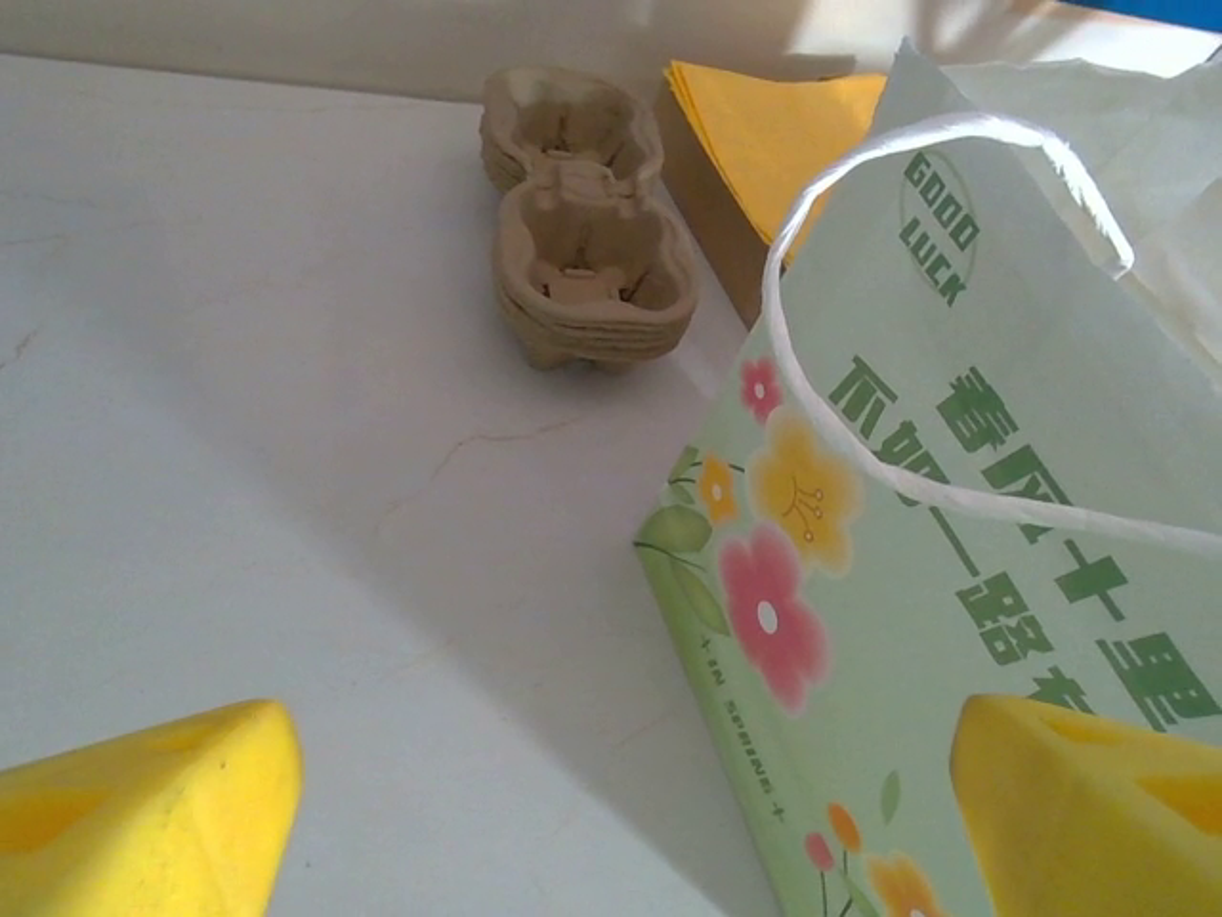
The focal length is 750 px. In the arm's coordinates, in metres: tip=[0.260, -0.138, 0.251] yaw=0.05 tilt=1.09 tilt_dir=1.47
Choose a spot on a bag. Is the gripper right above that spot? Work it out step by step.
Bag: at (923, 543)
Where the gripper would land: (447, 904)
Gap right in the image ~ 0.101 m
Gap up in the image ~ 0.072 m
Image right, in the arm's axes = (cos(yaw), sin(yaw)) = (cos(0.05), sin(0.05)) = (0.999, 0.050)
Image up, in the arm's axes = (-sin(yaw), cos(yaw)) = (-0.050, 0.999)
Move = gap right * image right + gap up * image up = 0.101 * (0.999, 0.050) + 0.072 * (-0.050, 0.999) = (0.097, 0.077) m
Target = tip + move = (0.260, -0.138) + (0.097, 0.077) = (0.357, -0.061) m
Distance to move = sqrt(0.097**2 + 0.077**2) = 0.124 m
Lined up (within 0.02 m)? 0.124 >= 0.02, so no
